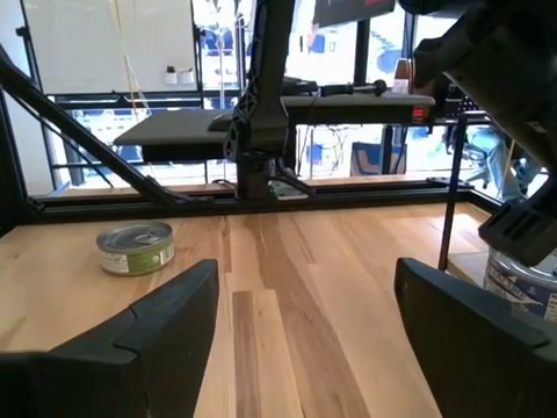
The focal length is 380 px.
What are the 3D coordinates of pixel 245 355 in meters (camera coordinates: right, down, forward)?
(-0.026, 0.117, 0.298)

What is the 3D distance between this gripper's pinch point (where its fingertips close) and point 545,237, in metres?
0.214

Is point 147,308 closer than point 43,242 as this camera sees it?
Yes

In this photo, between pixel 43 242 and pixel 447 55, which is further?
pixel 43 242

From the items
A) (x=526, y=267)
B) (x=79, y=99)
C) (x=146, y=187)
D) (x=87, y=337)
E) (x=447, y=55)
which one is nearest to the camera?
(x=87, y=337)

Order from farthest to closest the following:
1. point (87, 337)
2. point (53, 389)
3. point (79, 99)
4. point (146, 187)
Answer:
point (79, 99) > point (146, 187) > point (87, 337) > point (53, 389)

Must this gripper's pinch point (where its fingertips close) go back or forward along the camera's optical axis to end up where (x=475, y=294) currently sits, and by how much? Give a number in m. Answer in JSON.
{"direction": "back", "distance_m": 0.028}

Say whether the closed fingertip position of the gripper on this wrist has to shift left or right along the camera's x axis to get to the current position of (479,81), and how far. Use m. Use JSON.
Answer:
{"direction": "right", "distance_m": 0.118}

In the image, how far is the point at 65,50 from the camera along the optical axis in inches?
111.83

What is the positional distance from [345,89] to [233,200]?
502mm

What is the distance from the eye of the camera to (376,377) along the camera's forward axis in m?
0.277

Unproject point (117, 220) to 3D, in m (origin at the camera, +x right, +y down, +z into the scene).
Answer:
(-0.245, 0.017, 0.572)

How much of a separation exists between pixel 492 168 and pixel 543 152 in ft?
10.501

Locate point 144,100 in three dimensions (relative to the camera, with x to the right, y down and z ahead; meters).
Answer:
(-1.085, -0.879, 3.038)

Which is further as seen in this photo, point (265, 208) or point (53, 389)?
point (265, 208)

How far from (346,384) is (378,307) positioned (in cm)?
10.6

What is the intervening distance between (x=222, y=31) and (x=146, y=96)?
79.3cm

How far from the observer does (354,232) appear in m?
0.523

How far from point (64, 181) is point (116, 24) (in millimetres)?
1398

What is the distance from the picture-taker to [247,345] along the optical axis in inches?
12.20

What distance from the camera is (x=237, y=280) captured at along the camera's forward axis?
407 mm

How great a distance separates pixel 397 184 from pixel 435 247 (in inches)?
8.73

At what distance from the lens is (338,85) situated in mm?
951

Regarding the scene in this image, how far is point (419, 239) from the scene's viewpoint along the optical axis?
1.643 ft

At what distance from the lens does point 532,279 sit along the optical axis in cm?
26.0

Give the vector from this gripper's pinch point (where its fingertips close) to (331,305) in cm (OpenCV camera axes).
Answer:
(4.1, 7.5, 25.4)

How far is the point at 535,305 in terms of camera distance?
0.848ft
